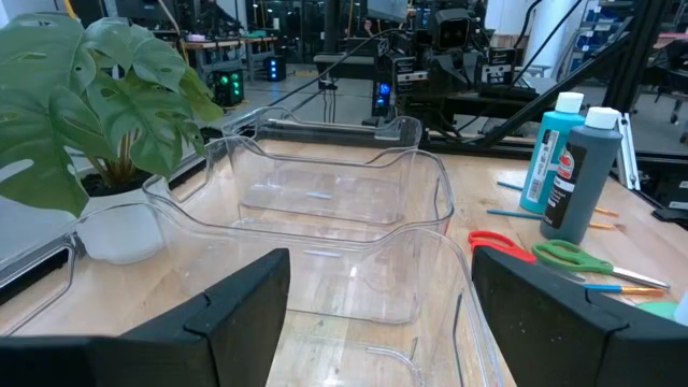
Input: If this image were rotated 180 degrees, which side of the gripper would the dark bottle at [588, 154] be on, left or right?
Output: Left.
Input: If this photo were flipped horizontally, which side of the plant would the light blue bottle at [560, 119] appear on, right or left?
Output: Left.
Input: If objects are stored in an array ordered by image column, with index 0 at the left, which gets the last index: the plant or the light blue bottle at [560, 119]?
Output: The light blue bottle.
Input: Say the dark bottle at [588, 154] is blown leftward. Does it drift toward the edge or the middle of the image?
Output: The middle.
